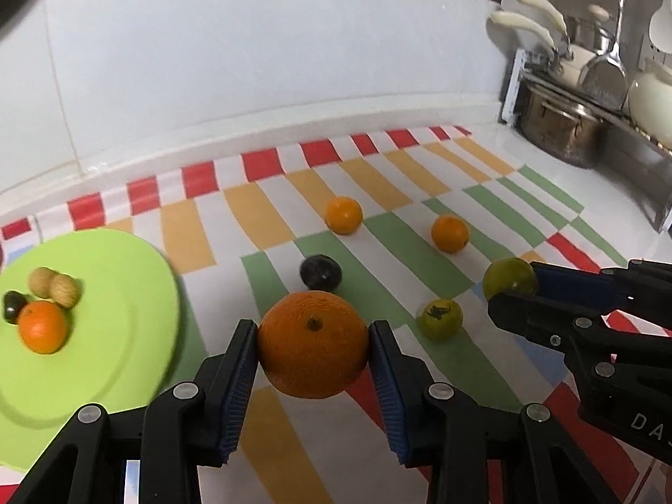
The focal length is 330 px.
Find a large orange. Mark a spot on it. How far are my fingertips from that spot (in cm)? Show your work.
Where the fingertips would meet: pixel (311, 330), depth ~ 13.1 cm
Large orange: pixel (311, 341), depth ~ 10.2 cm
Ahead = object depth - fingertip depth = 10.2 - 13.1 = -2.9 cm
Right of the fingertips ~ 0.0 cm
Down from the fingertips ~ -0.4 cm
Distance = sqrt(ahead**2 + right**2 + down**2) = sqrt((-2.9)**2 + 0.0**2 + (-0.4)**2) = 2.9 cm
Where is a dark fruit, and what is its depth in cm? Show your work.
Location: (321, 273)
Opposite edges: (299, 273), (341, 273)
Apparent size = 341 - 299 = 42 px
Actual size ~ 3.0 cm
Distance from the camera = focal length * actual size / apparent size = 330 * 3.0 / 42 = 23.6 cm
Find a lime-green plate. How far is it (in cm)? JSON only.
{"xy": [130, 346], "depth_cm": 19.1}
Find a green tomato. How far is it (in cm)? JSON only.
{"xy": [505, 275], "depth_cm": 14.0}
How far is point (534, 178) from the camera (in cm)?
39.1
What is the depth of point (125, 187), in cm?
31.5
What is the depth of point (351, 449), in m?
0.158
